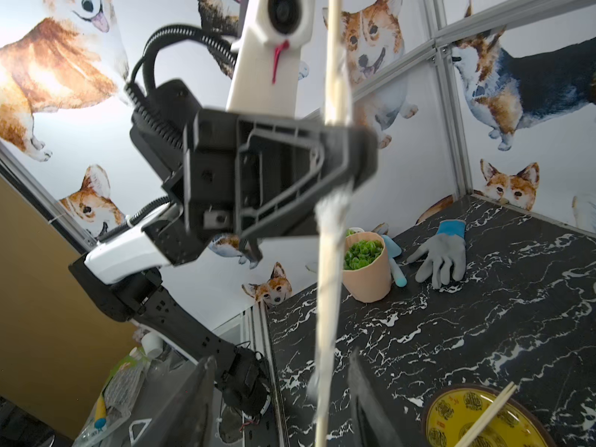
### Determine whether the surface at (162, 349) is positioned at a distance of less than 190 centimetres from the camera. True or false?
True.

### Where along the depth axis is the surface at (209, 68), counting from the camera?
56.8 centimetres.

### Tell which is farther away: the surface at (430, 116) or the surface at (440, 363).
The surface at (430, 116).

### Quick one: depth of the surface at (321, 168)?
9.3 centimetres.

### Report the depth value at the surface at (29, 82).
49.3 centimetres.

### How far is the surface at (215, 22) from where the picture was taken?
54.3 centimetres.

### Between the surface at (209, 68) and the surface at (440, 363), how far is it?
74.3 centimetres.

